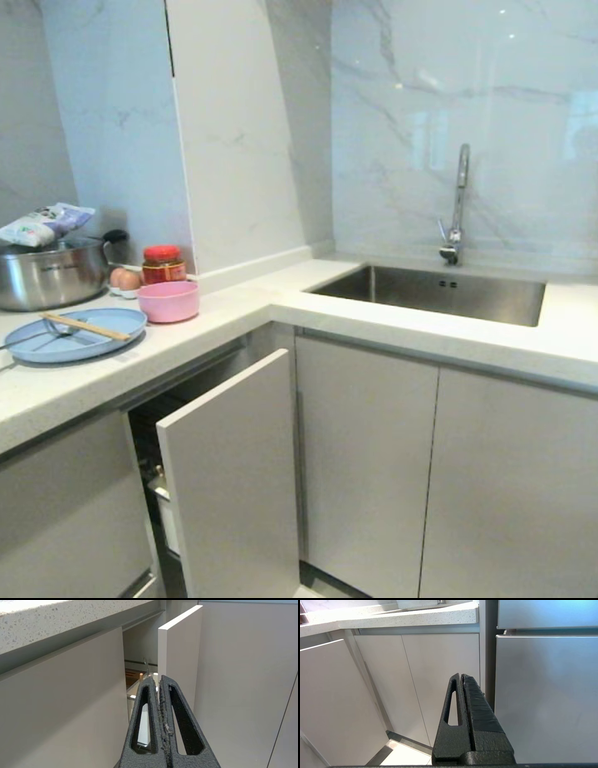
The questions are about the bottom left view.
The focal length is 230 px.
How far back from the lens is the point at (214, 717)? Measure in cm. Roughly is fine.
About 90 centimeters.

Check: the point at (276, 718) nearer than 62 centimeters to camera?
No.

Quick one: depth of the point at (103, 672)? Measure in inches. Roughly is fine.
About 18 inches.

